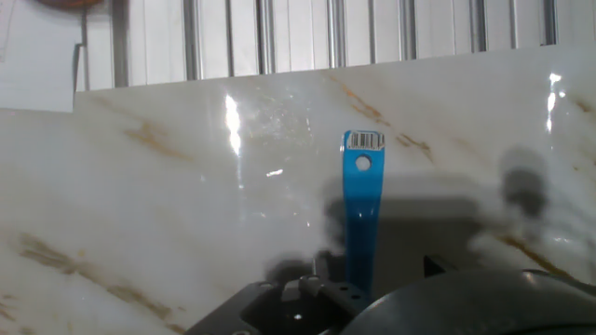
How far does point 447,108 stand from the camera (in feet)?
0.874

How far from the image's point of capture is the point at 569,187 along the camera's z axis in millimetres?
267

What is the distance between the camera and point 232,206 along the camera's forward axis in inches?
10.35

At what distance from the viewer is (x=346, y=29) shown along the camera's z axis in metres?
0.267

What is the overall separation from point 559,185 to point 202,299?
0.235 meters

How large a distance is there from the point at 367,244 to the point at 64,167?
192mm

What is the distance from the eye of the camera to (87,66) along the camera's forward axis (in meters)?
0.263

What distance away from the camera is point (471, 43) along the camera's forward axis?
0.880 ft

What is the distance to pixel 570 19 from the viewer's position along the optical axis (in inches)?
10.58

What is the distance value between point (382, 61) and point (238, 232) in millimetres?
140

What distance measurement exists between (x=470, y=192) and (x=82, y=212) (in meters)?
0.242

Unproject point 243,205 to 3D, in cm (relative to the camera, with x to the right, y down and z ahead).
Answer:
(-3.8, 2.2, 26.3)

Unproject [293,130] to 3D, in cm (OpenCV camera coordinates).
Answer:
(-0.6, -2.4, 26.5)

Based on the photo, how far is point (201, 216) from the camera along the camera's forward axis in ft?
0.861

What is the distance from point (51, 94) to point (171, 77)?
7.4 centimetres

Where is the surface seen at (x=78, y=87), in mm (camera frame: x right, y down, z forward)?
(-140, -51, 263)

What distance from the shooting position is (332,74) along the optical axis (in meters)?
0.266

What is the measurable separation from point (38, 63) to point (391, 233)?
9.56 inches
